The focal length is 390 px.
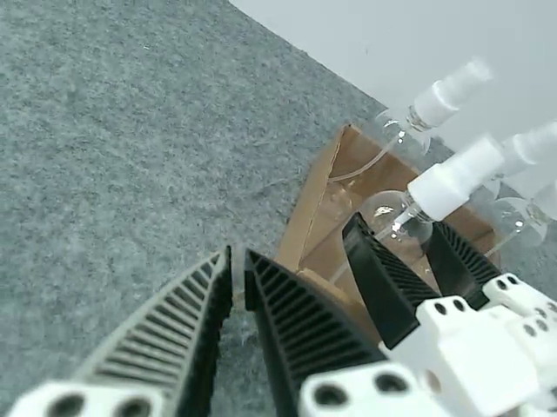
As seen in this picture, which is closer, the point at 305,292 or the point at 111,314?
the point at 305,292

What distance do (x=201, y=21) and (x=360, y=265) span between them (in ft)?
1.006

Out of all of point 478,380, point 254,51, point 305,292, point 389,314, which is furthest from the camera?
point 254,51

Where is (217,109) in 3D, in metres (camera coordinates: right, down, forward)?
(-0.051, -0.083, 0.327)

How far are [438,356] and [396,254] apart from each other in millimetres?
67

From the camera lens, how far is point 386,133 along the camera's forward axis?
0.267 meters

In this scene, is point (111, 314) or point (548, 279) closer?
point (111, 314)

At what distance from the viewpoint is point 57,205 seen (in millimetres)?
217

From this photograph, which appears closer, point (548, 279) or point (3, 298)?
point (3, 298)

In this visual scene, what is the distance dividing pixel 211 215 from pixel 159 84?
120 mm

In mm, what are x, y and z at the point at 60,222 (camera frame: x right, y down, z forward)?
(-117, 7, 213)

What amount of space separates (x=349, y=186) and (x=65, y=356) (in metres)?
0.240

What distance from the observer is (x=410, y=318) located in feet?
0.519

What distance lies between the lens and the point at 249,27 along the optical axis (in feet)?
1.394

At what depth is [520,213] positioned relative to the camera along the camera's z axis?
27.9 cm

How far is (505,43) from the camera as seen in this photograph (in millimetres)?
409

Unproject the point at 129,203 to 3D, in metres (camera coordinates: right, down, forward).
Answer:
(-0.090, -0.003, 0.239)

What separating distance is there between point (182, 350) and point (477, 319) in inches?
4.82

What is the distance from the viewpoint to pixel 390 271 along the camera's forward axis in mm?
177

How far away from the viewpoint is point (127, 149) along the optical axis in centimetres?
26.0

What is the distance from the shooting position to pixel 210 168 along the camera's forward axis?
0.287 meters

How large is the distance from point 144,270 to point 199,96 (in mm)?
164

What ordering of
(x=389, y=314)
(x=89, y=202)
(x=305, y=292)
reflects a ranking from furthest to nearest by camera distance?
(x=89, y=202) > (x=389, y=314) > (x=305, y=292)
